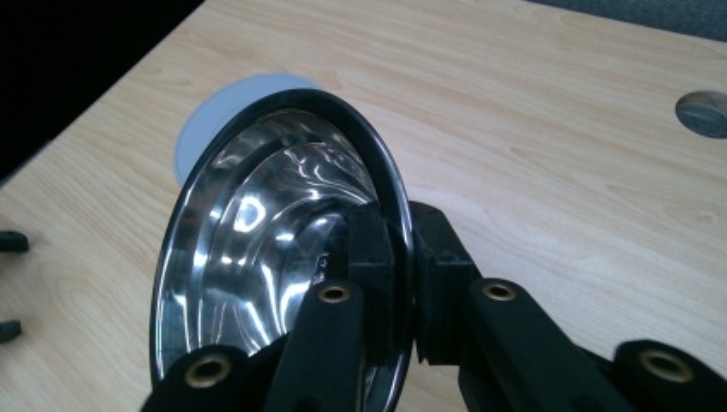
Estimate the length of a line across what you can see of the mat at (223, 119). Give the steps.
Actual span ≈ 14.5 cm
Opposite edges: (173, 156), (289, 73)
Apparent span = √((289 − 173)² + (156 − 73)²) = 143 px
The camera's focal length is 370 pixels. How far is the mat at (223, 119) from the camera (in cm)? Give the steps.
Distance from the camera = focal length × actual span / apparent span = 370 × 14.5 / 143 = 37.5 cm
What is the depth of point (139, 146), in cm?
38.0
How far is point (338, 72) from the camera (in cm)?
38.6
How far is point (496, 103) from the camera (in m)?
0.338
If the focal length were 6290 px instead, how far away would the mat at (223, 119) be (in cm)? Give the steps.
Distance from the camera = focal length × actual span / apparent span = 6290 × 14.5 / 143 = 637.8 cm
